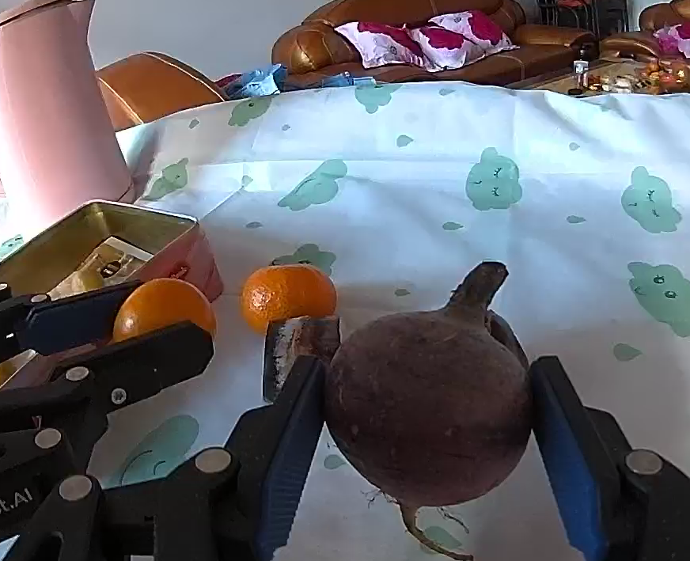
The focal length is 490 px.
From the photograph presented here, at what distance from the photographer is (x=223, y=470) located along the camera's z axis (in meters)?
0.08

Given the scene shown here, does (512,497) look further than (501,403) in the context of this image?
Yes

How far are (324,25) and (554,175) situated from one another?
2.53 meters

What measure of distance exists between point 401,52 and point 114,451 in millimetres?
2466

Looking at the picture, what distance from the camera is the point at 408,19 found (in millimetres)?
2667

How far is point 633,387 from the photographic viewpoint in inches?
7.07

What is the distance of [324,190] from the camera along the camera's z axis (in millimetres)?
395

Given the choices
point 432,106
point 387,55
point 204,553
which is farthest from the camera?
point 387,55

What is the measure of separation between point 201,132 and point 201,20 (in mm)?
2330

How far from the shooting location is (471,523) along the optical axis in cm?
15.2

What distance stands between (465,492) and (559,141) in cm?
32.1

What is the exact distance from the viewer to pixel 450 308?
0.12 meters

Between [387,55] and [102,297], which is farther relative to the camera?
[387,55]

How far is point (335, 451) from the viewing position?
0.19 meters

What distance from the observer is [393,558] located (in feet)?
0.48

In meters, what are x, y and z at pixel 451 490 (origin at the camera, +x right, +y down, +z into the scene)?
(0.021, 0.046, 0.097)

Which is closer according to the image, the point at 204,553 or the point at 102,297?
the point at 204,553

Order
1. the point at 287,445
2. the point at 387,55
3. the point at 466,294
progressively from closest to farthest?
1. the point at 287,445
2. the point at 466,294
3. the point at 387,55

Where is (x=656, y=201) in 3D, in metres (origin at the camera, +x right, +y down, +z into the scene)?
(0.229, -0.056, 0.303)

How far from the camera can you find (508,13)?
10.234 feet

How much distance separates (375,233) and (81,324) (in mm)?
211

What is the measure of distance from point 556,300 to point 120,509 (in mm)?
226

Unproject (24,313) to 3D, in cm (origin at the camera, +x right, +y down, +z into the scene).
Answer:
(-12.1, 1.5, 15.3)
